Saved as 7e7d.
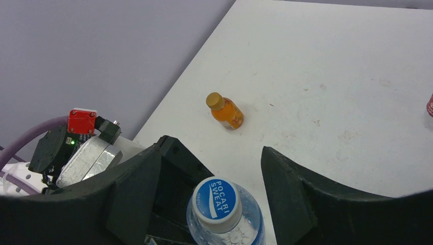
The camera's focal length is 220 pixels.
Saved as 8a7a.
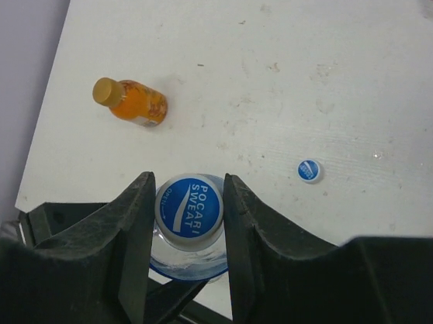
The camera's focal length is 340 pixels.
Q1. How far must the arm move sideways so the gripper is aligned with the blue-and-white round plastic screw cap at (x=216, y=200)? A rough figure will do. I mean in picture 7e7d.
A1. 4 mm to the right.

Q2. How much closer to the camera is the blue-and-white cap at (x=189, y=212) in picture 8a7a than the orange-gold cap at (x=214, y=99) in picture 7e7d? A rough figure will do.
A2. 397 mm.

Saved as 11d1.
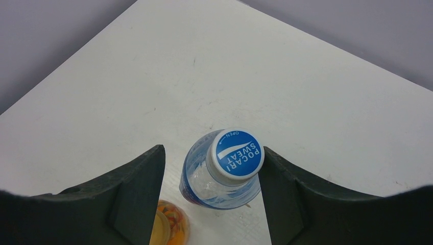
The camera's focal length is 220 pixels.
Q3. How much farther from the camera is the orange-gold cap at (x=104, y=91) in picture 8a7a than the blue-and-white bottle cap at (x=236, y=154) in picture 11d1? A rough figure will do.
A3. 365 mm.

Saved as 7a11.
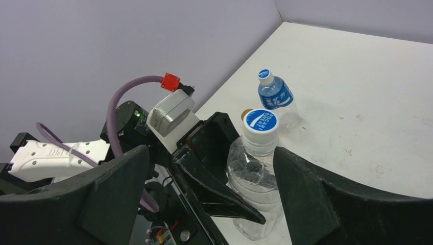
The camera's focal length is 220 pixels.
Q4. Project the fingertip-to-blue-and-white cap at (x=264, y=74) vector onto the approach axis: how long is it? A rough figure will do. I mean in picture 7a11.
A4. 309 mm.

